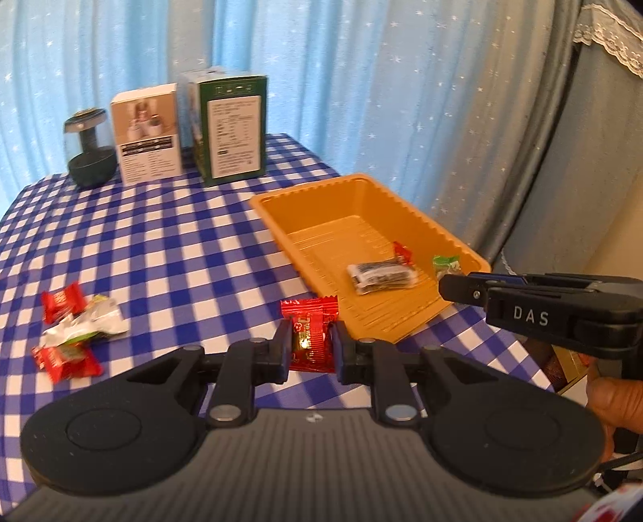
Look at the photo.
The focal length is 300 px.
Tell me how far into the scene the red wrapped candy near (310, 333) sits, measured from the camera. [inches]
approximately 5.7 in
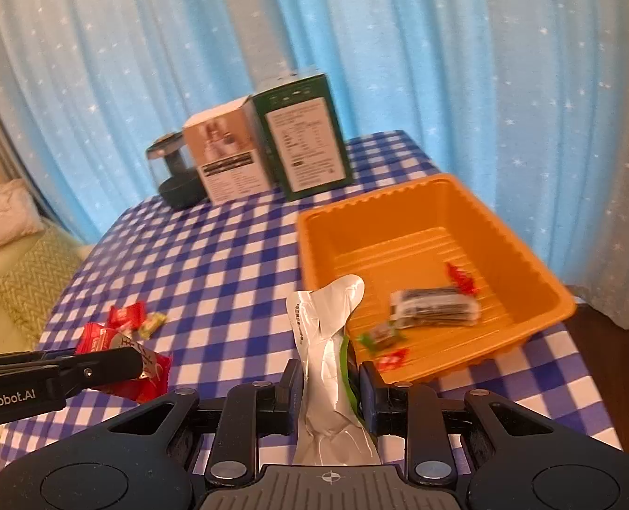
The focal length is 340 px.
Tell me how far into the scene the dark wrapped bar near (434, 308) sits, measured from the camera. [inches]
approximately 12.4 in
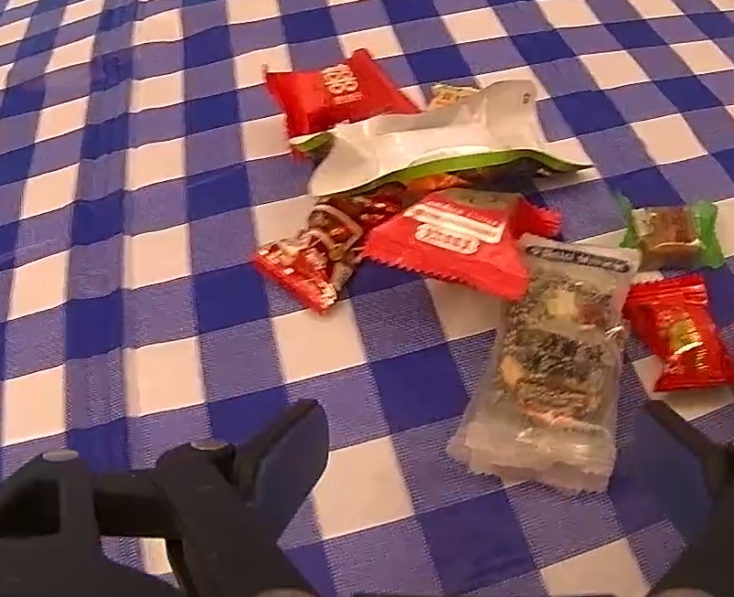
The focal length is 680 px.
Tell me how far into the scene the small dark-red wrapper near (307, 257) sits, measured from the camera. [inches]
approximately 9.2 in
